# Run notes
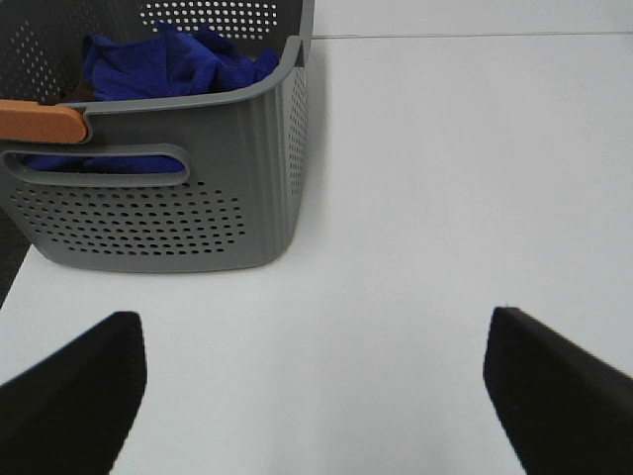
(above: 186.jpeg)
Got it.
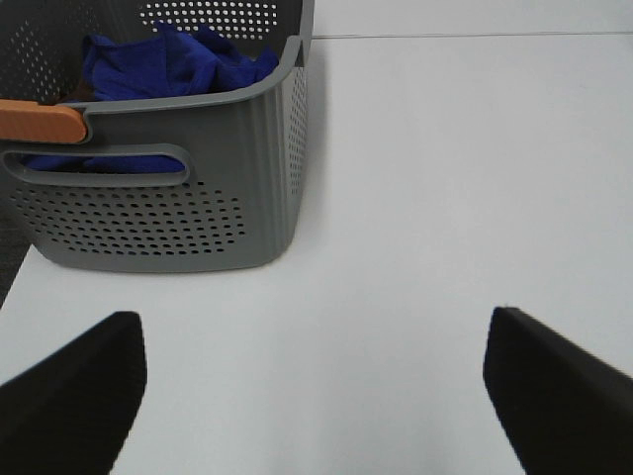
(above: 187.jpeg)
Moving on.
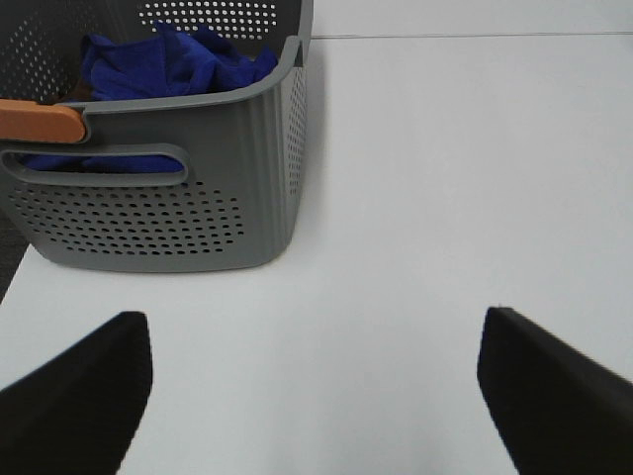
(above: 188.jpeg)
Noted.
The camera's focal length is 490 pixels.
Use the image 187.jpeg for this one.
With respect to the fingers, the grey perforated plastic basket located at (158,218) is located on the left.
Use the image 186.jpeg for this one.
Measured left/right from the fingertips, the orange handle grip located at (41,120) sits 15.5 cm to the left.
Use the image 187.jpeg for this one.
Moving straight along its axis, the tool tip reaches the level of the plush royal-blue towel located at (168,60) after 36.3 cm.
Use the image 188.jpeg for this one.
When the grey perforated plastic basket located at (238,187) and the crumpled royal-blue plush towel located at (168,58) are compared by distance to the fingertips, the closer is the grey perforated plastic basket.
